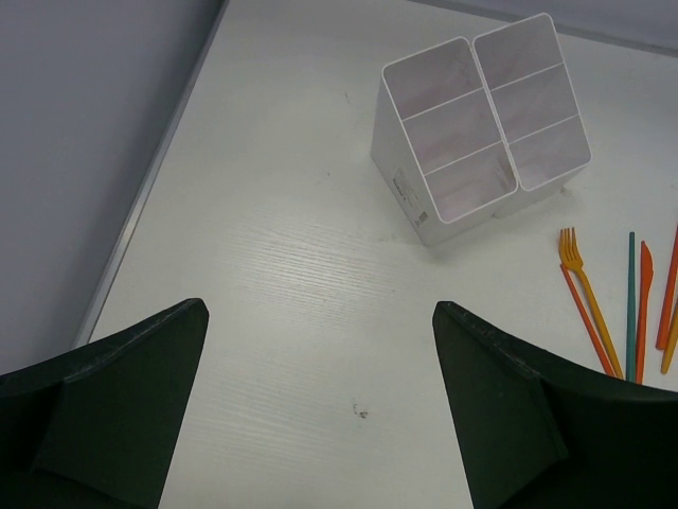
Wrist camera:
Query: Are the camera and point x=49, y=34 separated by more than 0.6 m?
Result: nope
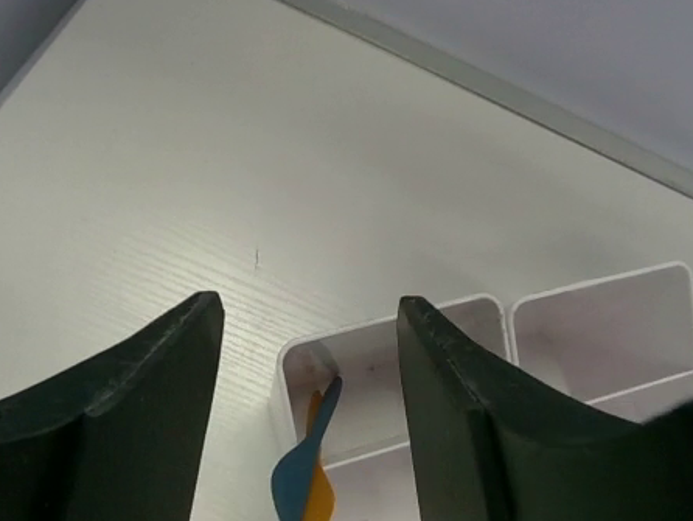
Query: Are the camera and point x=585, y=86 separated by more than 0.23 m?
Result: yep
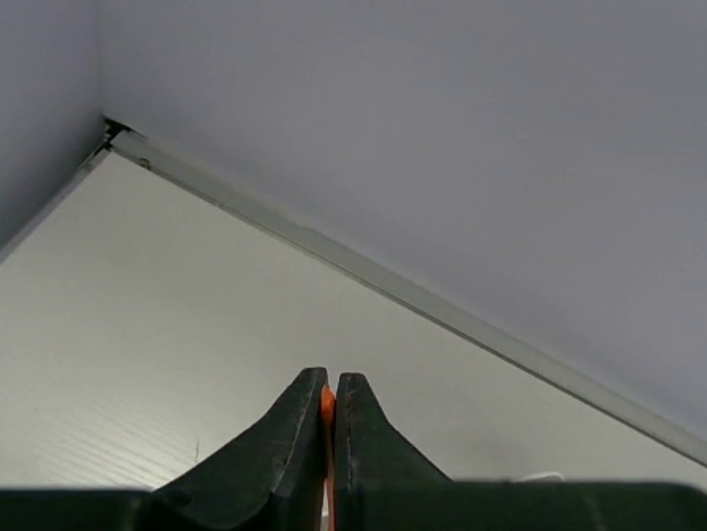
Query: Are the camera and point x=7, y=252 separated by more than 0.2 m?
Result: yep
